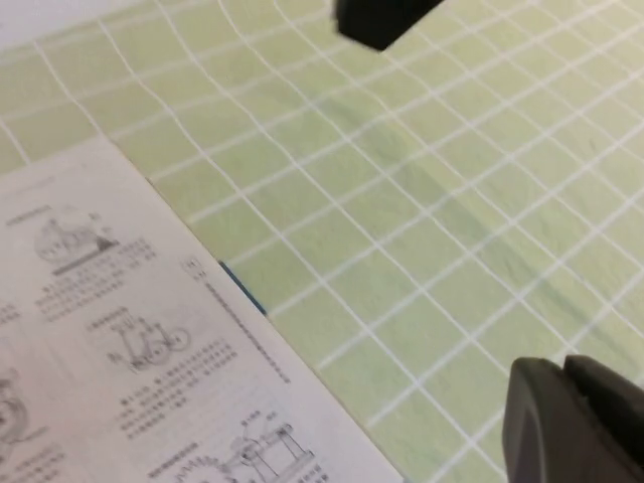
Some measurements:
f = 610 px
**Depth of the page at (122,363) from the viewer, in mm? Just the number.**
303

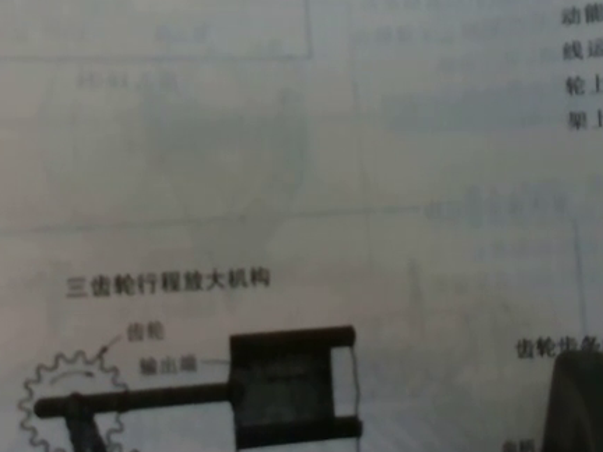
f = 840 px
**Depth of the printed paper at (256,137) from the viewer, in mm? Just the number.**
121

